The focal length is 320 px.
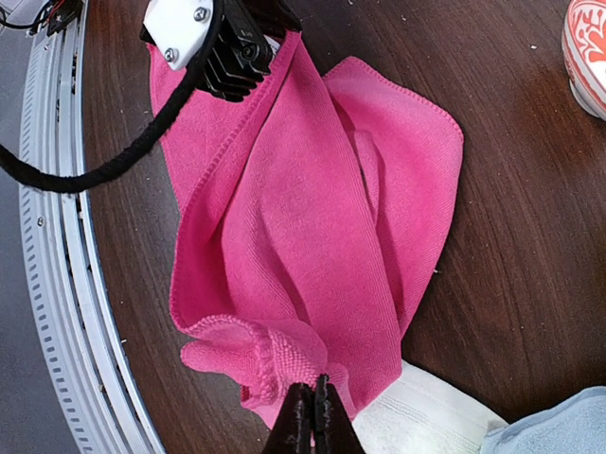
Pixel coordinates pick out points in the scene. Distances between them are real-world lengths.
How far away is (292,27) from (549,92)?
0.668 feet

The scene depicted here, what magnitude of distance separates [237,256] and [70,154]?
23.7cm

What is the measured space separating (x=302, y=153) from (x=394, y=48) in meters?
0.115

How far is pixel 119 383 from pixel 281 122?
252mm

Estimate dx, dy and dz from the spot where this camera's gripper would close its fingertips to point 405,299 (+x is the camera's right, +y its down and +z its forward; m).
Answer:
(0.056, -0.011, 0.088)

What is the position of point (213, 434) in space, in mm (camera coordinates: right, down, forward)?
(-72, 160, 202)

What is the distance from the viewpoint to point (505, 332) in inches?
6.88

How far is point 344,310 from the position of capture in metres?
0.174

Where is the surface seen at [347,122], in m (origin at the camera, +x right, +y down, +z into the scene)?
(0.027, -0.068, 0.204)

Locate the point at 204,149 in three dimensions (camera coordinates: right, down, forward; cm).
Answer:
(-7.5, -5.5, 22.1)

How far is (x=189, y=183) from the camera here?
223 mm

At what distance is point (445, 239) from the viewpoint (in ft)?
0.587

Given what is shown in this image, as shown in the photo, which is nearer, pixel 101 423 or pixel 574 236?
pixel 574 236

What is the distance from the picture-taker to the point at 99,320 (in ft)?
0.766

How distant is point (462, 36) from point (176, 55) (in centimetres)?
21.2

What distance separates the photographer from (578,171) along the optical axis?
0.175 meters

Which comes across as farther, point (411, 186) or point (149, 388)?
point (149, 388)

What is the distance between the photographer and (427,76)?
205 mm

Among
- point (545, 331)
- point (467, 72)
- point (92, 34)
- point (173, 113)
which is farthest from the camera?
point (92, 34)

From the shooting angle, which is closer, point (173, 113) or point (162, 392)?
point (173, 113)

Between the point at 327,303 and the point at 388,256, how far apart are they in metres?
0.046

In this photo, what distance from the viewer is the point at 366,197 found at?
7.46 inches

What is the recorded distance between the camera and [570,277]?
0.554ft

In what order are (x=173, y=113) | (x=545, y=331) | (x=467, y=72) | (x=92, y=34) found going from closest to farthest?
(x=173, y=113) < (x=545, y=331) < (x=467, y=72) < (x=92, y=34)

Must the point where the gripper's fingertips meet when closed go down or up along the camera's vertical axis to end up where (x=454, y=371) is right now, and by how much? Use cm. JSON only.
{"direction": "down", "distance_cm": 4.0}

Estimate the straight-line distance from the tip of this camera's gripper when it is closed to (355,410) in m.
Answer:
0.093

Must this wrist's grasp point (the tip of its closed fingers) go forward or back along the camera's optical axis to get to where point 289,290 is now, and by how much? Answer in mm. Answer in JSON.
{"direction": "forward", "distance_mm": 88}
